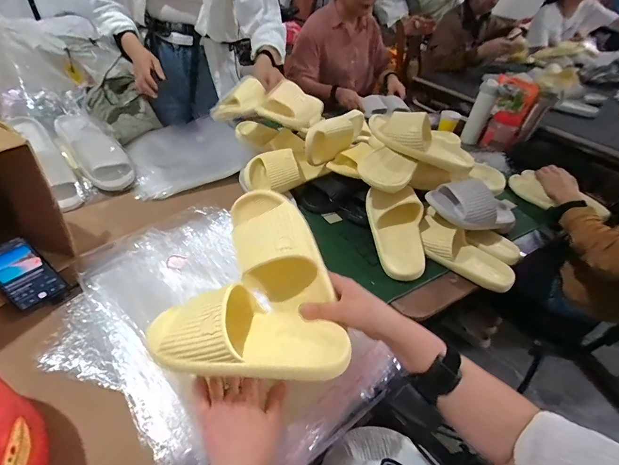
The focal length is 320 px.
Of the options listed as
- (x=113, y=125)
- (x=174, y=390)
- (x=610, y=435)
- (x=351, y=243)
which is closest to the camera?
(x=174, y=390)

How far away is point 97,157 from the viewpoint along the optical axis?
0.811 meters

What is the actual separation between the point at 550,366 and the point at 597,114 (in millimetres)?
1122

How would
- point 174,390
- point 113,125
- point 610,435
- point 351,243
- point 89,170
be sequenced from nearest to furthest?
1. point 174,390
2. point 351,243
3. point 89,170
4. point 113,125
5. point 610,435

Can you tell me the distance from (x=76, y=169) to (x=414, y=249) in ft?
2.784

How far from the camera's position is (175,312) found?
0.439 m

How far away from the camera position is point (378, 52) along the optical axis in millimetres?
1725

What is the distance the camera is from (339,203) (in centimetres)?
79.5

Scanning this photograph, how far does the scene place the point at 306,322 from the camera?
0.422 meters

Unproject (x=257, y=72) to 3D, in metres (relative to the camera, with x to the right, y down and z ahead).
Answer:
(-0.139, -0.431, 0.867)

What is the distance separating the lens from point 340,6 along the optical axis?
154.6 cm

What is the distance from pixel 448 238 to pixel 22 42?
8.680 feet

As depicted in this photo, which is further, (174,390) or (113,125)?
(113,125)

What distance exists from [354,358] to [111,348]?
1.193 feet

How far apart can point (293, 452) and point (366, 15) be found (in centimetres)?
175.3

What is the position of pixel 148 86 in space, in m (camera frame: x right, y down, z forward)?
(-0.467, -0.423, 0.929)

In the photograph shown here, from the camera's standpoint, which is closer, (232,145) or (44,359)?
(44,359)

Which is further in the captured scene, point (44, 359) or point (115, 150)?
point (115, 150)

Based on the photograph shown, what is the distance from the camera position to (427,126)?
722 mm

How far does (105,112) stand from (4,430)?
101.8cm

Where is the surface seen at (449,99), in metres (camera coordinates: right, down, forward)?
(0.725, -0.690, 1.665)

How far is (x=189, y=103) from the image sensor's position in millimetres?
1184

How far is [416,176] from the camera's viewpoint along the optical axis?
0.793 meters
